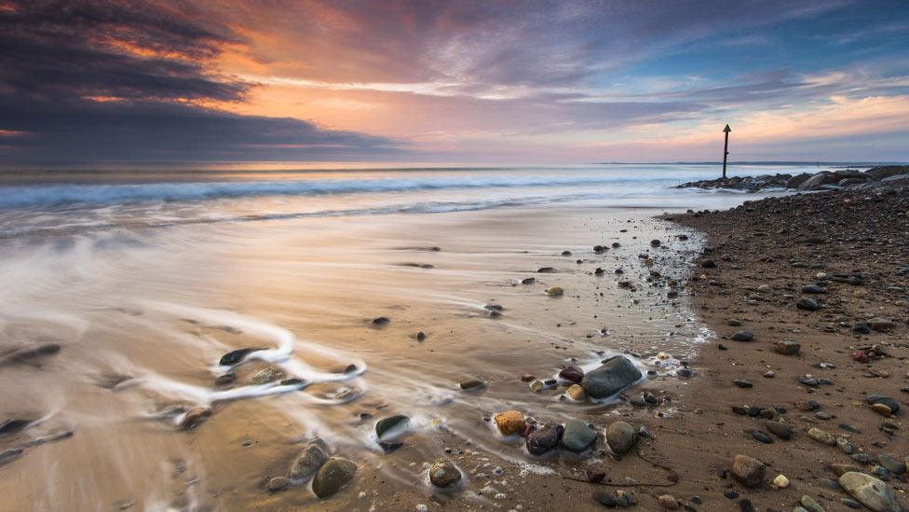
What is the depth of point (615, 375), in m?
2.60
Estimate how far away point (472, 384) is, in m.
2.72
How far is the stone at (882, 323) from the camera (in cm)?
324.2
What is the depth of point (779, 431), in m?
2.08
